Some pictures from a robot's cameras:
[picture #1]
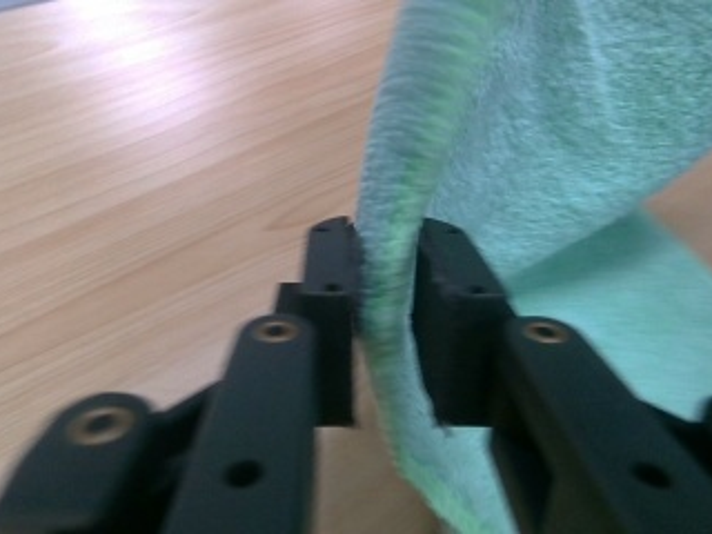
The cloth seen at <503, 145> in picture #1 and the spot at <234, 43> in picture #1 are 192 mm apart.
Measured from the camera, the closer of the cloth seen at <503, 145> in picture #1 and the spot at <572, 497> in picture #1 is the spot at <572, 497> in picture #1.
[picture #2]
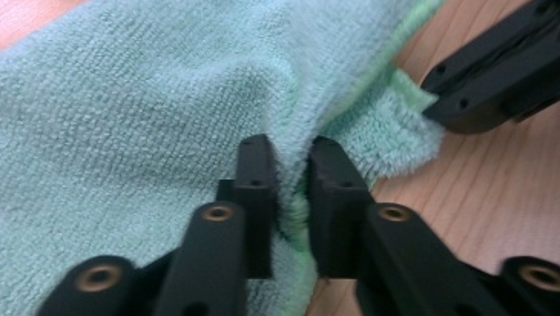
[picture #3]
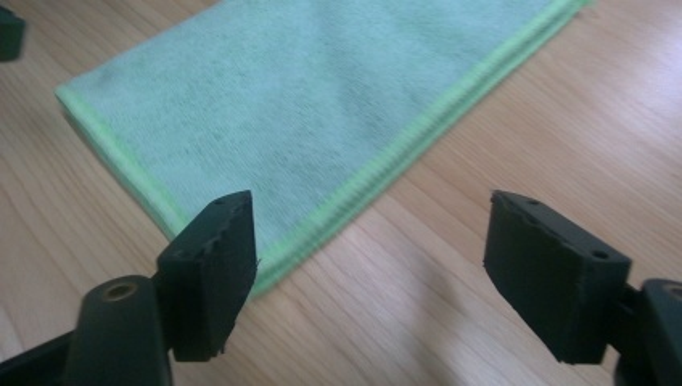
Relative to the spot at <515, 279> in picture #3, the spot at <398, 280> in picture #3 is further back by 38 mm.
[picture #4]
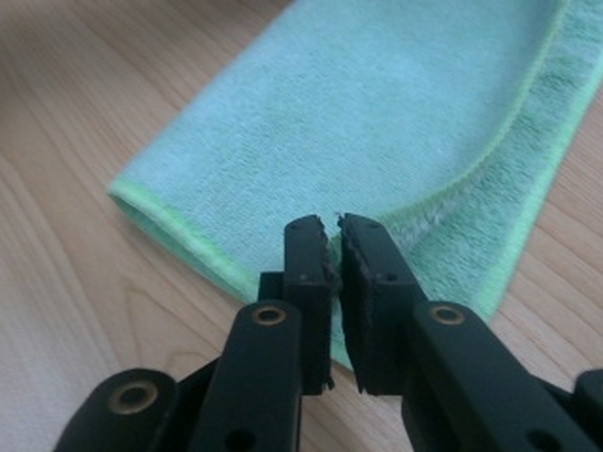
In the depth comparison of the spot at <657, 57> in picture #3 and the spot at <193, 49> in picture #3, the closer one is the spot at <193, 49> in picture #3.
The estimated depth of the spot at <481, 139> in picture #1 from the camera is 166 mm.
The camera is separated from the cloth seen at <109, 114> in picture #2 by 90 mm.
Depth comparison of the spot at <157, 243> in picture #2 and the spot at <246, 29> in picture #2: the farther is the spot at <246, 29> in picture #2.
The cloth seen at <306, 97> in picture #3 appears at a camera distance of 148 mm.
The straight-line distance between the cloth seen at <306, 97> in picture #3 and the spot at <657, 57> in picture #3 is 189 mm.
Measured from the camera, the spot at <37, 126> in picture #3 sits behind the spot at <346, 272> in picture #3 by 23 mm.
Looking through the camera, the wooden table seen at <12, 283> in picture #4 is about 142 mm away.
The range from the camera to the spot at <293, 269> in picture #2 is 93 mm.
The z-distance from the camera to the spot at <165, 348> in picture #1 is 182 mm.
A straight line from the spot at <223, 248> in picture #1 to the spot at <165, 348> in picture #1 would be 50 mm long.
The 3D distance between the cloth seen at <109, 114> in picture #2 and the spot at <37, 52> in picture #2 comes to 25 mm.
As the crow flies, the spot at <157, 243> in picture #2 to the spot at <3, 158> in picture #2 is 46 mm.
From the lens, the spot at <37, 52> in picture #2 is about 87 mm away.
